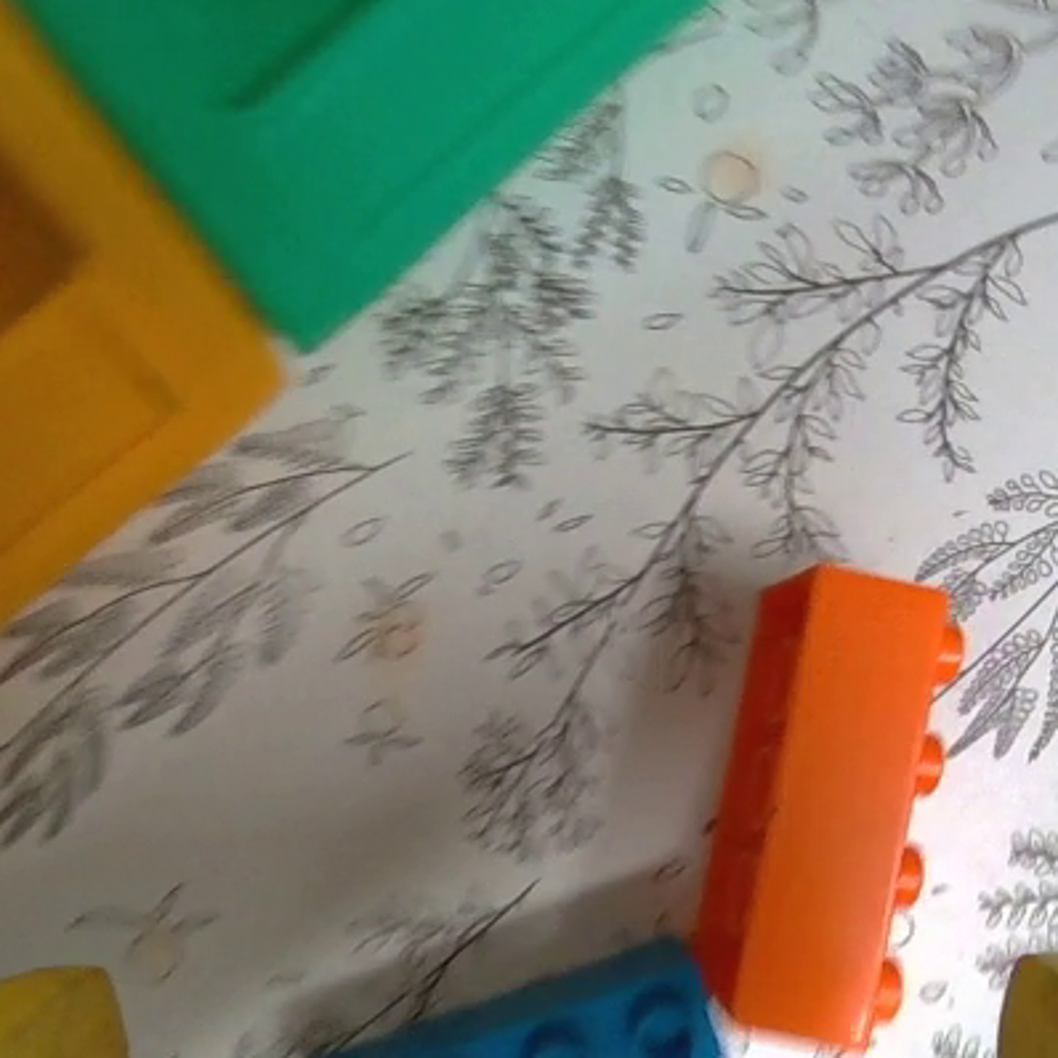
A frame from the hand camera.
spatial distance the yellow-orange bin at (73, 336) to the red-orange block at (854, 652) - 11cm
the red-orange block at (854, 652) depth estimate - 14cm
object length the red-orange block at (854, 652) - 6cm
